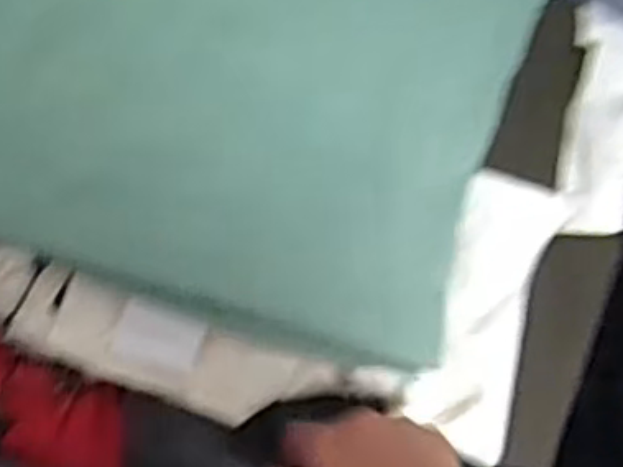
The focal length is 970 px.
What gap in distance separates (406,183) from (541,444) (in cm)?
18.4

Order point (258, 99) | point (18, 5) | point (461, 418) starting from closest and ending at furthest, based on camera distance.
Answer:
point (18, 5), point (258, 99), point (461, 418)

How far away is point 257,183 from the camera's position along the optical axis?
0.56m

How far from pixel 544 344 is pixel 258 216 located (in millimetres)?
199

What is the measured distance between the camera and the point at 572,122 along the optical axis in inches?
25.14

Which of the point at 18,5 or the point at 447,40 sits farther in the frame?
the point at 447,40

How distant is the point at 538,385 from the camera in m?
0.63

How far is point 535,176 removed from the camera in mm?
639

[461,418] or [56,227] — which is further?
[461,418]

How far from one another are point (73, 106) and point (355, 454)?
0.796 ft

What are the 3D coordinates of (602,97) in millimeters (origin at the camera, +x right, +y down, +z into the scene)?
(180, -86, 637)

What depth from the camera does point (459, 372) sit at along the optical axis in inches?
24.54

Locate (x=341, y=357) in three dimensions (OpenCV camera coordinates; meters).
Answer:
(0.015, 0.071, 0.579)

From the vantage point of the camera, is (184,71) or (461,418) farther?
(461,418)

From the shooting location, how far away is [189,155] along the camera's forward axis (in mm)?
551

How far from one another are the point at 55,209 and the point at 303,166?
146 millimetres

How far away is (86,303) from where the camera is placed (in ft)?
1.76

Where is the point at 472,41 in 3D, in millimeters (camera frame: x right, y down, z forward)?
(95, -115, 593)

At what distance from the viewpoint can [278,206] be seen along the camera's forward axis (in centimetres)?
56.6

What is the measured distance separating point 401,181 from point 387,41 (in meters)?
0.08

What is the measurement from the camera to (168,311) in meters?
0.55

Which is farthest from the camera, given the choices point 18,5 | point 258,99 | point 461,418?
point 461,418

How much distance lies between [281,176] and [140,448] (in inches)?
7.43
